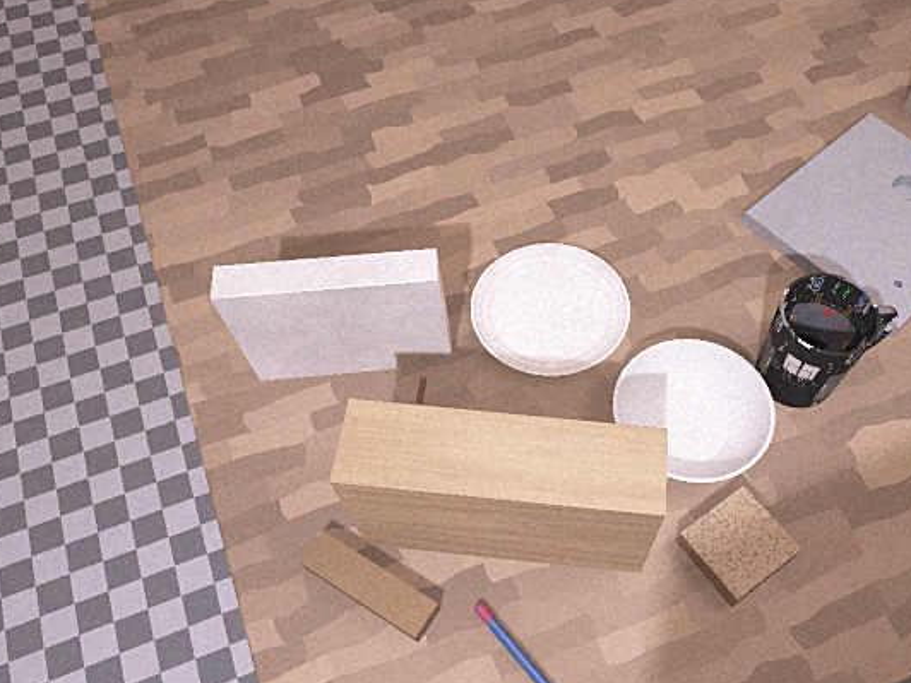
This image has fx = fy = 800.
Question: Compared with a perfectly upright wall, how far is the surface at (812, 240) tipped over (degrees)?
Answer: 90°

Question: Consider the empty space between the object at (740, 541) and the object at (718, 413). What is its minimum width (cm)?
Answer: 1.1cm

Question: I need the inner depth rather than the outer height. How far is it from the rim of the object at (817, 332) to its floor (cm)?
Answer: 8.5cm

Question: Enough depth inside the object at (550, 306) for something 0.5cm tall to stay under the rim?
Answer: Yes

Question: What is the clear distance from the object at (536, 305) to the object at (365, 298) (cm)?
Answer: 1.9cm

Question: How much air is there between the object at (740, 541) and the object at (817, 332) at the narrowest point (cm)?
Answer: 8.8cm

